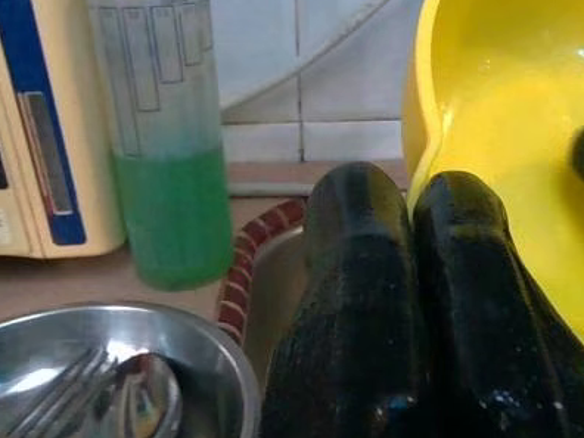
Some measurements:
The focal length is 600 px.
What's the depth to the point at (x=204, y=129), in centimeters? around 32.4 centimeters
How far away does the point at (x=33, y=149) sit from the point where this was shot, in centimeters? around 32.3 centimeters
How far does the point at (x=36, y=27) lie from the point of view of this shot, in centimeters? around 29.4 centimeters
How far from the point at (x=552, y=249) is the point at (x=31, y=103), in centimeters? around 26.4 centimeters
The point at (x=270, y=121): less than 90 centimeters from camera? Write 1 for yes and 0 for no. 1
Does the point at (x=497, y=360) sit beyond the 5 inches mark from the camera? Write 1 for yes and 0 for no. 0
